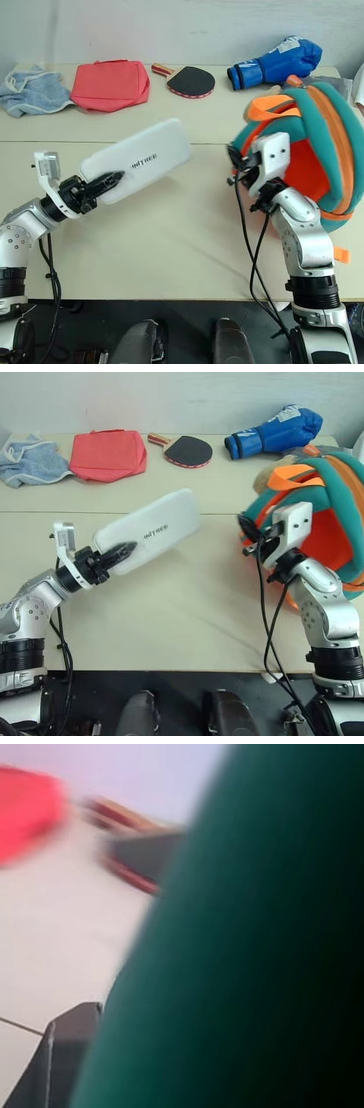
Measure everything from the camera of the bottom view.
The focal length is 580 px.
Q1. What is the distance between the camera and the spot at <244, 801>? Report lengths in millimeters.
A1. The camera is 67 mm from the spot at <244, 801>.

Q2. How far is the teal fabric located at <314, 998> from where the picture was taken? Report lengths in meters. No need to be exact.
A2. Estimated at 0.06 m.

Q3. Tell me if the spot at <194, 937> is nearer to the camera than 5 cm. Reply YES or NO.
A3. NO

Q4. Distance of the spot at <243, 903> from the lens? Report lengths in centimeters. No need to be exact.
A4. Its depth is about 6 cm.

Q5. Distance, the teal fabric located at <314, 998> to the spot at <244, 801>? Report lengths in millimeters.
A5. Just about 23 mm.

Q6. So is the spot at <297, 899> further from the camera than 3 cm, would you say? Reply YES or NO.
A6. YES

